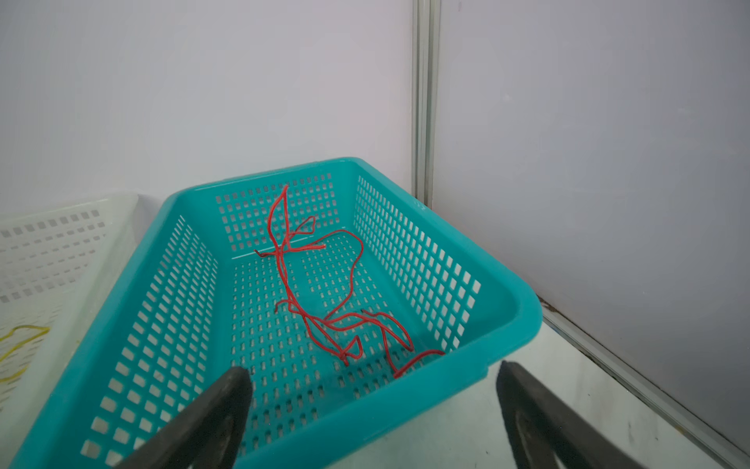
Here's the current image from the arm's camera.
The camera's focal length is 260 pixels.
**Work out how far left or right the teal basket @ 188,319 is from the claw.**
left: 16.4 centimeters

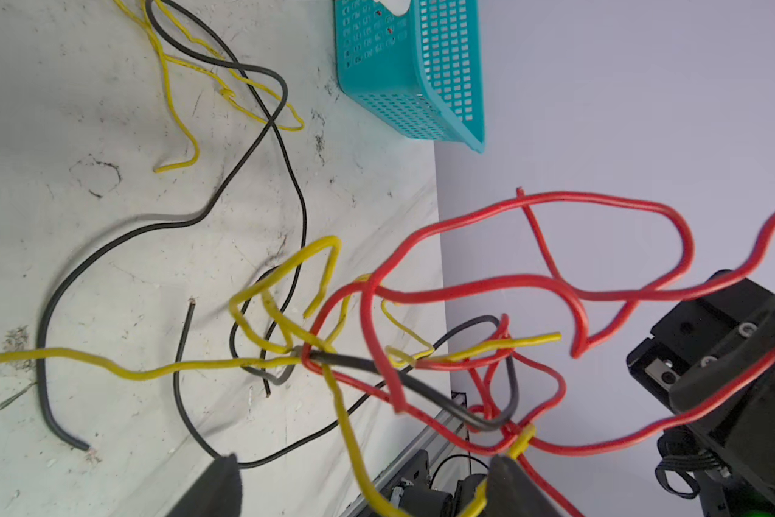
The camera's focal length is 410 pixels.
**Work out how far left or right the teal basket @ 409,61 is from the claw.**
right: 4.1 centimeters

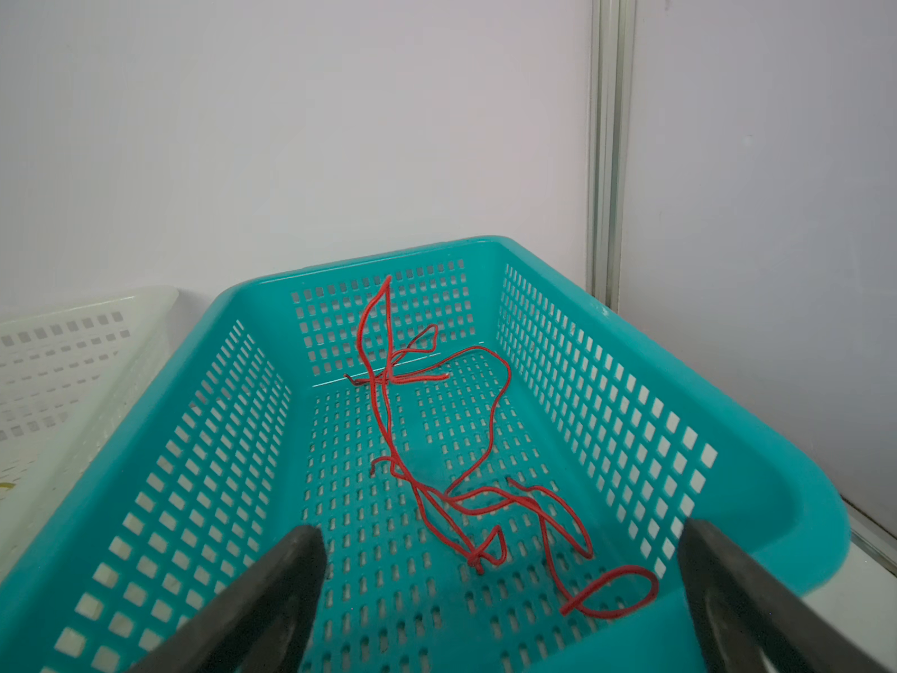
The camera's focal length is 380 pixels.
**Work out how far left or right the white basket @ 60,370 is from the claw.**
left: 37.5 centimeters

